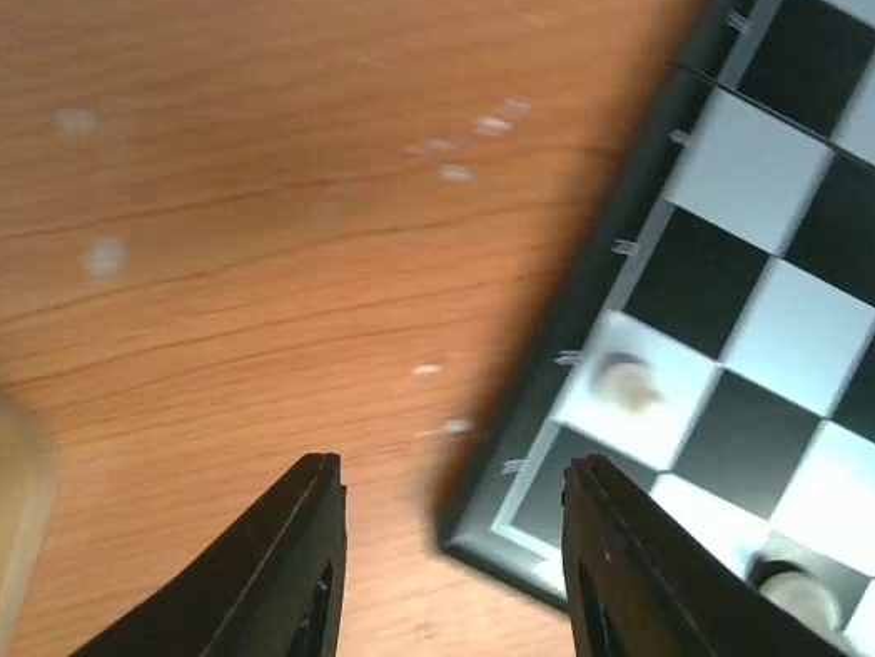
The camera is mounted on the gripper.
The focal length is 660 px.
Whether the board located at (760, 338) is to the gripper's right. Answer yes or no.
yes

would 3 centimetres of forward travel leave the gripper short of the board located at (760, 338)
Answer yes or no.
yes

